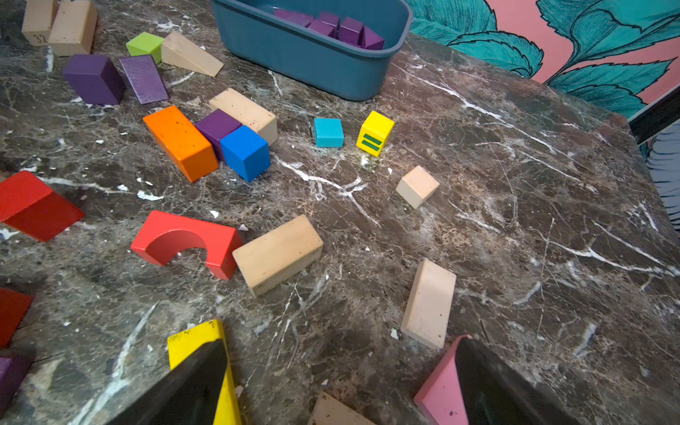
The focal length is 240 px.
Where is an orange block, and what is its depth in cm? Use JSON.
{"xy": [180, 139], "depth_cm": 20.5}
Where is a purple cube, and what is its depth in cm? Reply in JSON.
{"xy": [93, 77], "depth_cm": 22.4}
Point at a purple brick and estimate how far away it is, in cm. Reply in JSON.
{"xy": [140, 69], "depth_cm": 24.7}
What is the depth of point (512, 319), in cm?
20.9
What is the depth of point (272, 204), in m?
0.223
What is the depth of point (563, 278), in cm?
23.7
